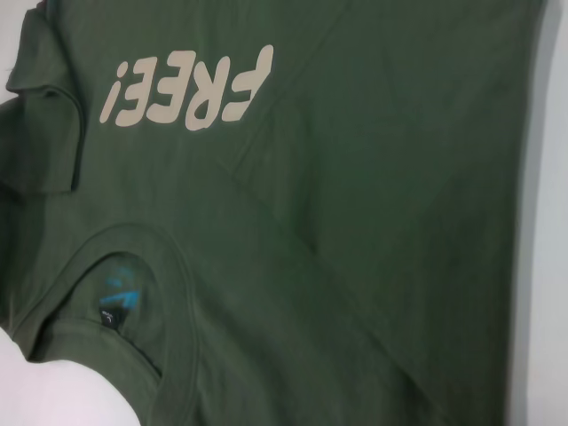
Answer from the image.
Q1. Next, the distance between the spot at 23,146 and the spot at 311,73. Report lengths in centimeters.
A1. approx. 31.6 centimetres

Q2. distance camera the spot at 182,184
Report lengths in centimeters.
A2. approx. 34.1 centimetres

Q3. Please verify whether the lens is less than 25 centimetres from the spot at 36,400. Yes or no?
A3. no

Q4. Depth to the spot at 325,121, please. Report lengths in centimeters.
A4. approx. 28.0 centimetres

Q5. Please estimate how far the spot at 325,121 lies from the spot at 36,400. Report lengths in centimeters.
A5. approx. 28.6 centimetres

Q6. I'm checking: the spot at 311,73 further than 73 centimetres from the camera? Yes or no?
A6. no

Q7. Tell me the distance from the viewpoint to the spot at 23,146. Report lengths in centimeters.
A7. approx. 48.8 centimetres

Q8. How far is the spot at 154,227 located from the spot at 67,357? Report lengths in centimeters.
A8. approx. 11.2 centimetres

